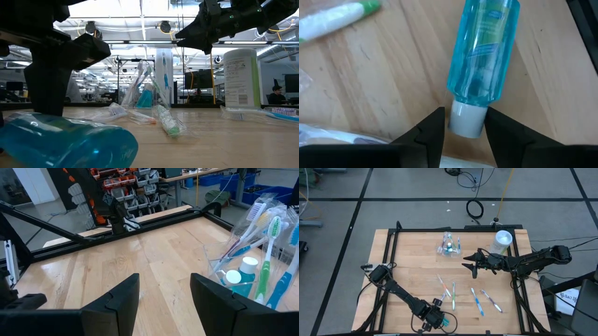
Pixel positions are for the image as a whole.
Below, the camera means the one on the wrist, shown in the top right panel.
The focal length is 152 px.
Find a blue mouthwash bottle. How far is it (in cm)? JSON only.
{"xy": [481, 51], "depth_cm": 8.3}
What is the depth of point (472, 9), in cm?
8.4
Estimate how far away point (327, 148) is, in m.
0.035
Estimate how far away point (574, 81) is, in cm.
10.3
